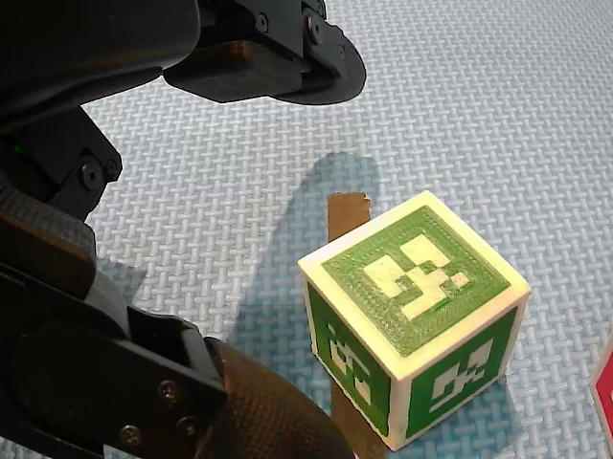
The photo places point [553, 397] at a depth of 13.9 centimeters.
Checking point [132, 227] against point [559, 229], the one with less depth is point [559, 229].
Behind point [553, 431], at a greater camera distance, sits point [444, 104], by 8.9 centimeters.
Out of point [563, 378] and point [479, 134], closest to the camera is point [563, 378].
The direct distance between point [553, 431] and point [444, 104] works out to 13.2 centimeters.
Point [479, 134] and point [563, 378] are 9.9 centimeters apart.
